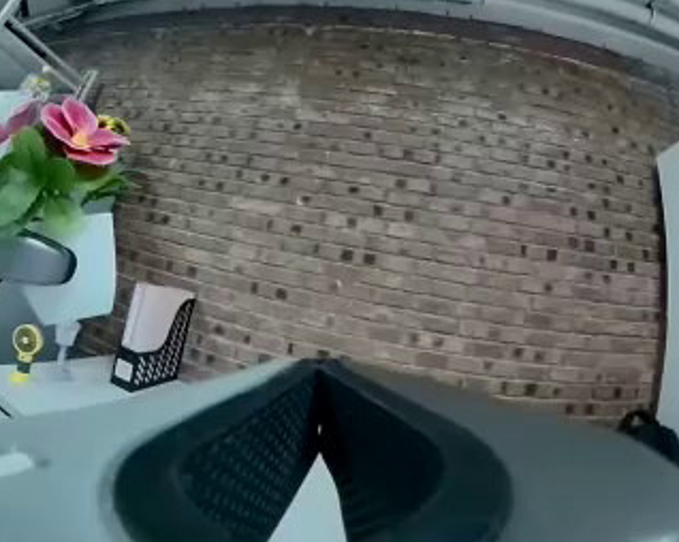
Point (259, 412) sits 82 mm from the camera.
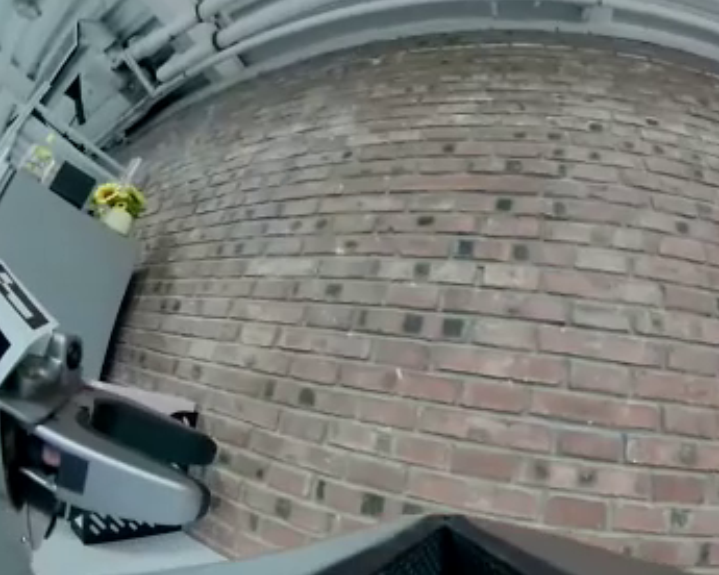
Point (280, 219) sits 908 mm from the camera.
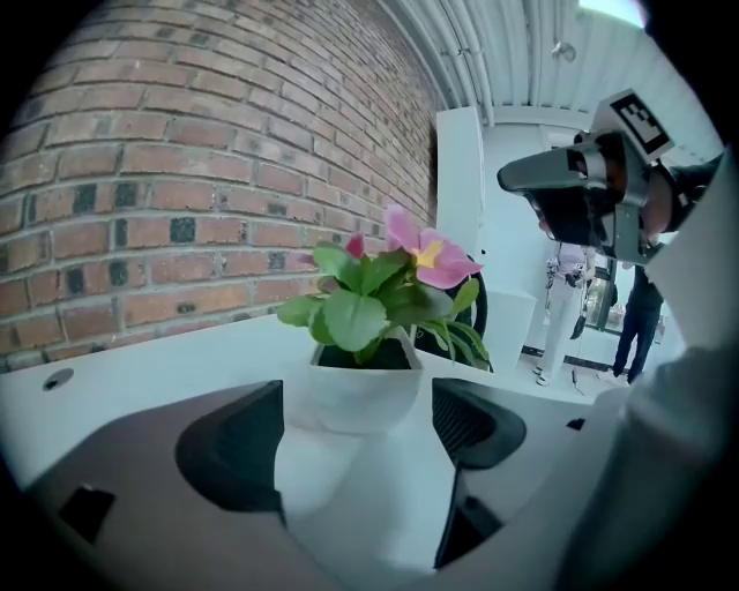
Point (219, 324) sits 264 mm from the camera.
